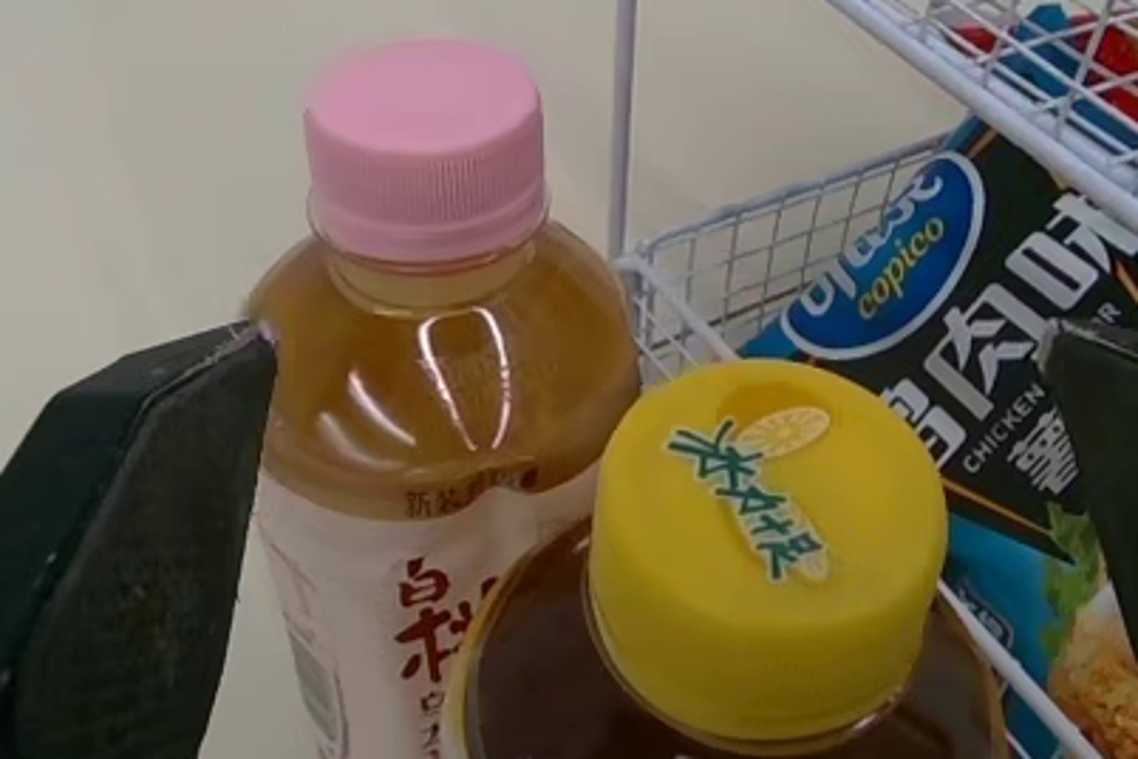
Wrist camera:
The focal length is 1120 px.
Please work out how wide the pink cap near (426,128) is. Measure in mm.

28

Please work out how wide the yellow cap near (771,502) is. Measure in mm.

27

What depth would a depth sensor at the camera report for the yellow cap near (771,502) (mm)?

92

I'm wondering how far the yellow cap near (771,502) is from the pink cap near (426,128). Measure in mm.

63

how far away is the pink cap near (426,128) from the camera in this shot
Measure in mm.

132

